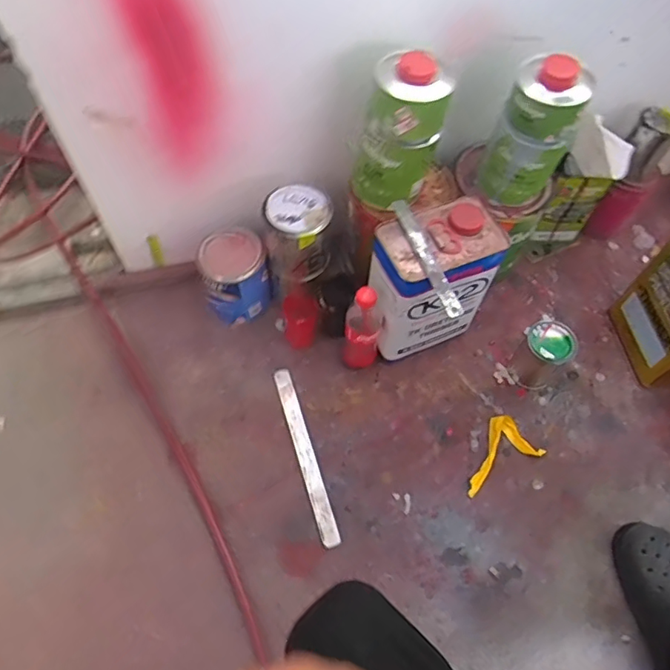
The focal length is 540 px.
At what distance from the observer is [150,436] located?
0.837 meters

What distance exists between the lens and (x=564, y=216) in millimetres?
998

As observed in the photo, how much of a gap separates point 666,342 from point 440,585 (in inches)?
20.06

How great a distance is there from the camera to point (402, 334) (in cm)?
85.2

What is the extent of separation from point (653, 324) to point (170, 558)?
826mm

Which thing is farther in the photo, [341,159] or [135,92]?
[341,159]

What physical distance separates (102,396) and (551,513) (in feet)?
2.382

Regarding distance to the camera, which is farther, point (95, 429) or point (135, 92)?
point (95, 429)

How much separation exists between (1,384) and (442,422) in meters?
0.723

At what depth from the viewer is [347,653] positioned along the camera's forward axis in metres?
0.477

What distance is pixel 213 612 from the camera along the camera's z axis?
72.8 centimetres

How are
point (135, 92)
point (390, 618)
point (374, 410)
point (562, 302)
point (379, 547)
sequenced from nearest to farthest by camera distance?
point (390, 618) < point (135, 92) < point (379, 547) < point (374, 410) < point (562, 302)

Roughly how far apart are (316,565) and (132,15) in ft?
2.421

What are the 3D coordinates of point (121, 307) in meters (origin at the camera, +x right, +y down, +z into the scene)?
(-0.391, -0.050, 0.991)

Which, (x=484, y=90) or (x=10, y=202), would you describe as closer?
(x=484, y=90)

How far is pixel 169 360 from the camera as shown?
0.903m

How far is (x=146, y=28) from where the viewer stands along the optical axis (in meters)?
0.638

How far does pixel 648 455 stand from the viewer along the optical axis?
86.2cm

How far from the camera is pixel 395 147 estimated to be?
723 millimetres

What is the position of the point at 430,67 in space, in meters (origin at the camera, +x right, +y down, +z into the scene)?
(0.122, -0.344, 0.692)

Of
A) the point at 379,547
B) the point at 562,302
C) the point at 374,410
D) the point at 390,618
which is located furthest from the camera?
the point at 562,302

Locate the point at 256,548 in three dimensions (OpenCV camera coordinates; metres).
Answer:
(-0.111, 0.303, 0.769)

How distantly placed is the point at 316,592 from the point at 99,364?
0.500 m
